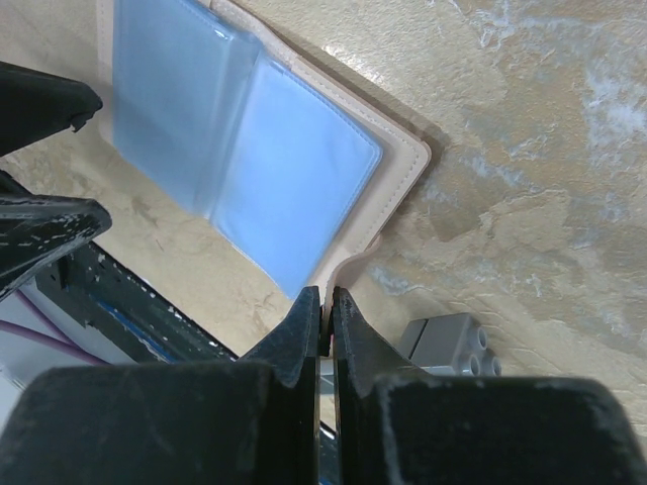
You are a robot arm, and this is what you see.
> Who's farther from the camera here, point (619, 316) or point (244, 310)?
That's point (244, 310).
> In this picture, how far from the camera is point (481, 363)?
Depth: 15.8 cm.
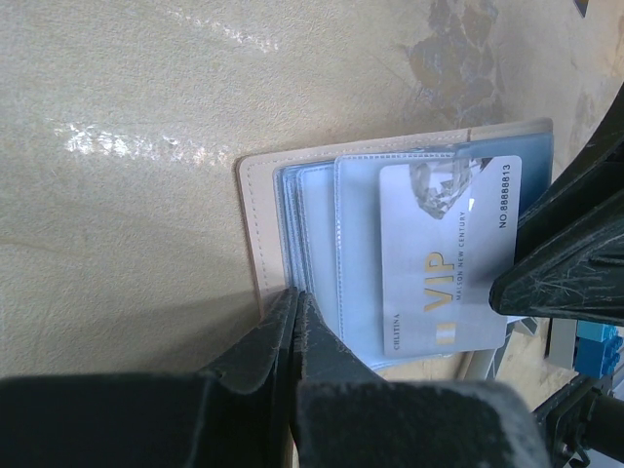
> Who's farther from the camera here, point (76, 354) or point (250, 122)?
That's point (250, 122).
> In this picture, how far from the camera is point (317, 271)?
Depth: 14.9 cm.
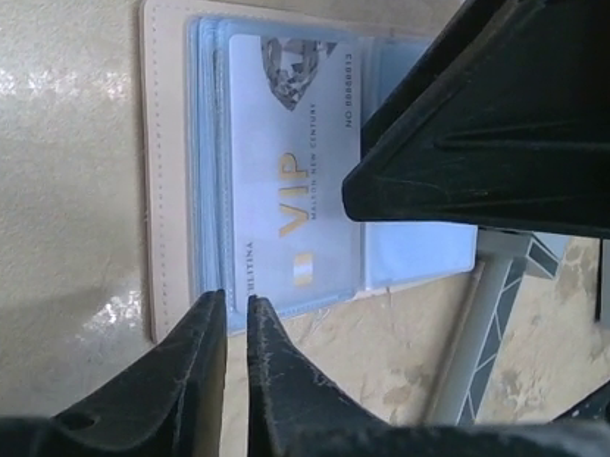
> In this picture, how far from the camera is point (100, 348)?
Depth: 16.1 cm.
